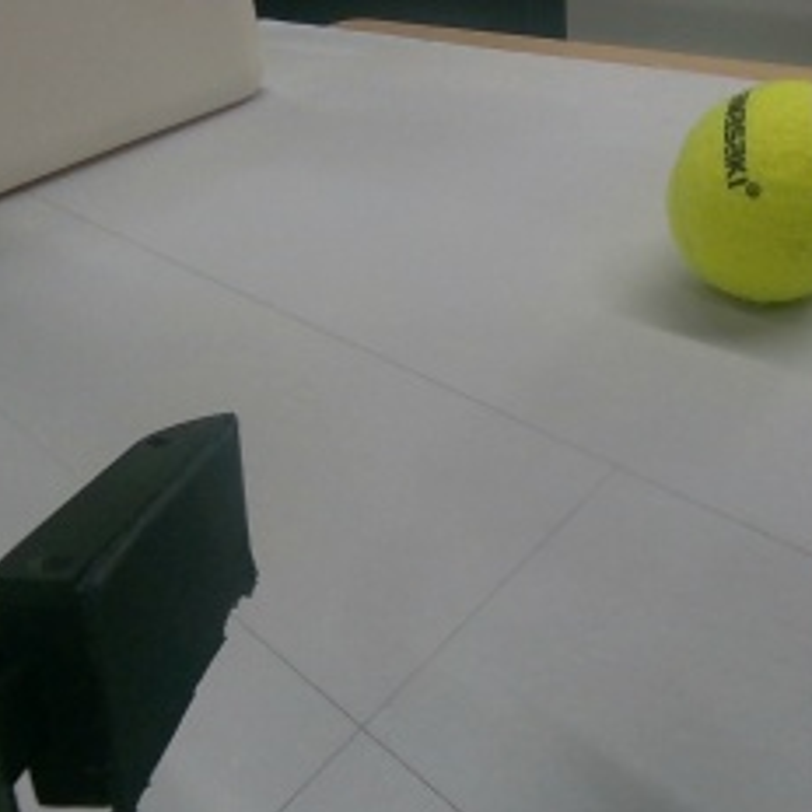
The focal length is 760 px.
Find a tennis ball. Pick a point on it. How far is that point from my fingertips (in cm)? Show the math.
Where the fingertips would meet: at (538, 463), depth ≈ 11.2 cm
Tennis ball: at (782, 180), depth ≈ 21.2 cm
Ahead = object depth − fingertip depth = 21.2 − 11.2 = 10.0 cm
Right of the fingertips ≈ 7.6 cm
Down from the fingertips ≈ -7.3 cm
Total distance = √(ahead² + right² + down²) = √(10.0² + 7.6² + (-7.3)²) = 14.5 cm
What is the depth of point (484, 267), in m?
0.29
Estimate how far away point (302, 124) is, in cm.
43.6
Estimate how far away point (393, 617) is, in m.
0.17
